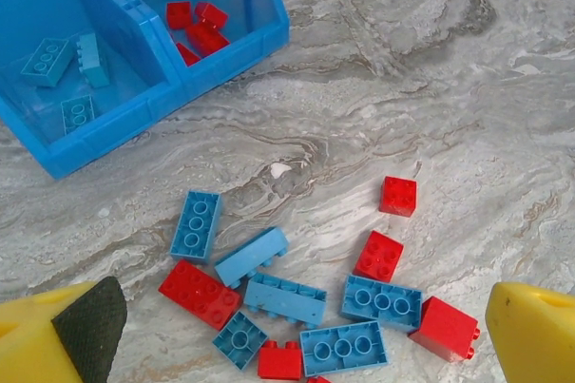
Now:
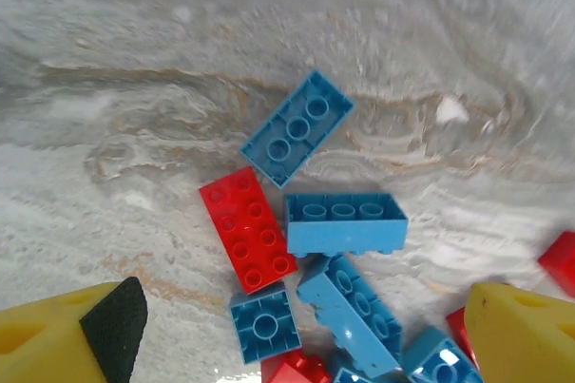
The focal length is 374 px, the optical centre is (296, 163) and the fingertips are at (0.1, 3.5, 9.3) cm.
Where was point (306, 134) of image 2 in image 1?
[202, 223]
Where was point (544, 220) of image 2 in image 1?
[367, 188]
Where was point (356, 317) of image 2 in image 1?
[286, 293]
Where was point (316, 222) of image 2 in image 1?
[229, 258]
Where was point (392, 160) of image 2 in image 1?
[264, 211]
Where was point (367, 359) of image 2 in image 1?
[307, 313]
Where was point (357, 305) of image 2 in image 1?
[284, 289]
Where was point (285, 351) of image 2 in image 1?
[260, 345]
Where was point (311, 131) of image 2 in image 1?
[204, 220]
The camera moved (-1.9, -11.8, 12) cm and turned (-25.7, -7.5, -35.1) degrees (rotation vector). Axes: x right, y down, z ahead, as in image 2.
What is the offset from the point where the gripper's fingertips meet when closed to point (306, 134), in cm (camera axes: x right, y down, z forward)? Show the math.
Same point in image 1: (202, 223)
Lens distortion: small
With the camera's turn undone = (202, 223) rotated by (25.7, 7.5, 35.1) degrees = (281, 9)
Disparity in y = 9 − 134 = -125 px
Pixels from centre = 9 − 163 = -154 px
Depth = (focal length × move down − pixels from centre × move ahead) / disparity = (374 × (-11.8) − (-154) × 12) / (-125) = (-4413.2 − (-1848)) / (-125) = -2565.2 / (-125) = 20.5 cm
Right of the camera = (x − centre x) × depth / focal length = (306 − 296) × 20.5 / 374 = 0.5 cm
Down from the camera = (y − centre y) × depth / focal length = (134 − 163) × 20.5 / 374 = -1.6 cm
Offset = (right, down, depth) − fingertips = (0.5, -1.6, 20.5) − (0.1, 3.5, 9.3) = (0.4, -5.1, 11.2) cm
Would closing now pinch that exact spot? no
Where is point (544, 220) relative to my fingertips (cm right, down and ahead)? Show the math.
Same point in image 1: (367, 188)
Lens distortion: small
With the camera's turn undone = (367, 188) rotated by (25.7, 7.5, 35.1) degrees = (444, 79)
Disparity in y = 79 − 220 = -141 px
Pixels from centre = 79 − 163 = -84 px
Depth = (focal length × move down − pixels from centre × move ahead) / disparity = (374 × (-11.8) − (-84) × 12) / (-141) = (-4413.2 − (-1008)) / (-141) = -3405.2 / (-141) = 24.2 cm
Right of the camera ≈ 16.3 cm
Down from the camera ≈ 3.8 cm
Offset = (right, down, depth) − fingertips = (16.3, 3.8, 24.2) − (0.1, 3.5, 9.3) = (16.2, 0.3, 14.9) cm
Would closing now pinch that exact spot? no
